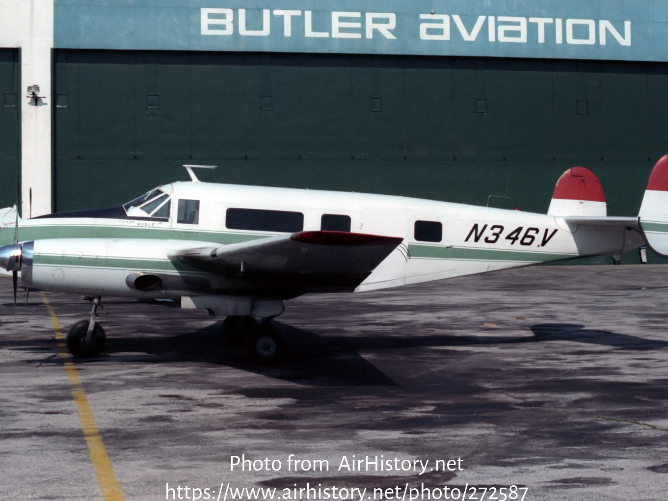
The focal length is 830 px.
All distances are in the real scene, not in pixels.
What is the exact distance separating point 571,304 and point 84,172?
22.7m

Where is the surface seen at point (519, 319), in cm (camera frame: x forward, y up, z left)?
(1970, -164, -443)

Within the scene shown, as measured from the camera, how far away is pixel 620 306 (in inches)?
867

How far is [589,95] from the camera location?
3949cm

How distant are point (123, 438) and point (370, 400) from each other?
3.44 meters

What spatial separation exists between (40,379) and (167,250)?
9.37ft

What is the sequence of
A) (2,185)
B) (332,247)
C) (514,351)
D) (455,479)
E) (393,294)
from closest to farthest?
(455,479) < (332,247) < (514,351) < (393,294) < (2,185)

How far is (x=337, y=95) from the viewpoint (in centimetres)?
3780

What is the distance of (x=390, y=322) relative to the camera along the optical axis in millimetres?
19314

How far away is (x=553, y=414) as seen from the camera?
33.2 feet

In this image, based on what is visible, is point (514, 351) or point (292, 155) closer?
point (514, 351)

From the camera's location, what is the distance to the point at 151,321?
753 inches

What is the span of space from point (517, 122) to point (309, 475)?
33.7m

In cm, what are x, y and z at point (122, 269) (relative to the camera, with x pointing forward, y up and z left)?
(1346, -30, 342)

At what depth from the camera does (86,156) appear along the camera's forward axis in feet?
119

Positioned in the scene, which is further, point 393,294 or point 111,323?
point 393,294

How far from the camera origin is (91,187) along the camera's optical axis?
36473mm

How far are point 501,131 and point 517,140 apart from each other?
848mm

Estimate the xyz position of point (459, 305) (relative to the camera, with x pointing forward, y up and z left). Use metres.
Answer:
(22.50, -1.51, -3.42)

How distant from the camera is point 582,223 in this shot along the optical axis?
633 inches

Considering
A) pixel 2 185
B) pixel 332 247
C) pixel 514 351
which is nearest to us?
pixel 332 247

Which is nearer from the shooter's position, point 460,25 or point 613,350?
point 613,350

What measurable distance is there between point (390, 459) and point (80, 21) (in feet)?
107
